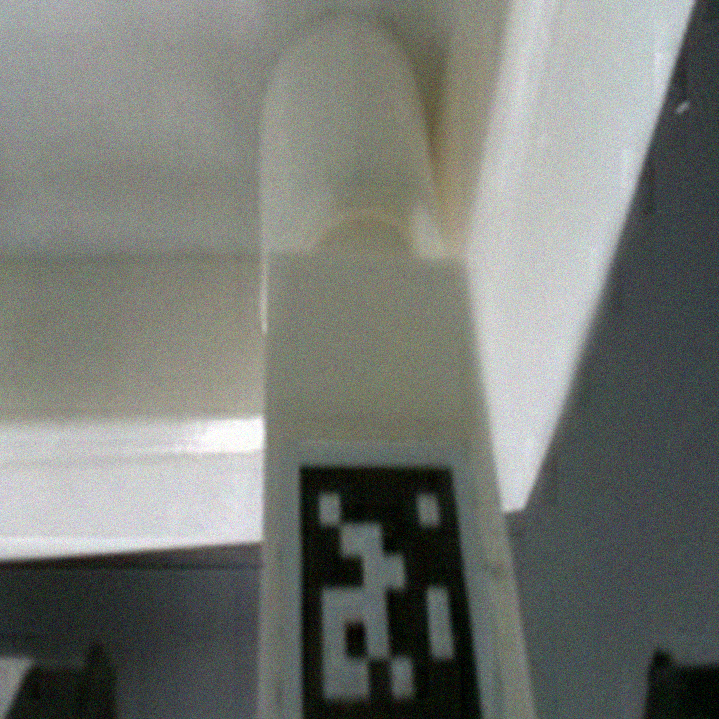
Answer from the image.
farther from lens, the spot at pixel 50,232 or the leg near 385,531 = The spot at pixel 50,232
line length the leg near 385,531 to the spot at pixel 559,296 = 2.1 inches
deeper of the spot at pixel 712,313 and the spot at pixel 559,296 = The spot at pixel 712,313
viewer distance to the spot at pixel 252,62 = 4.7 inches
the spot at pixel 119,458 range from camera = 5.0 inches
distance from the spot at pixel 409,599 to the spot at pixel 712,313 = 5.2 inches
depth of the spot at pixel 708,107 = 5.6 inches
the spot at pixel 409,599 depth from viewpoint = 3.1 inches
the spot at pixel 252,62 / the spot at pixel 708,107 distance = 3.9 inches
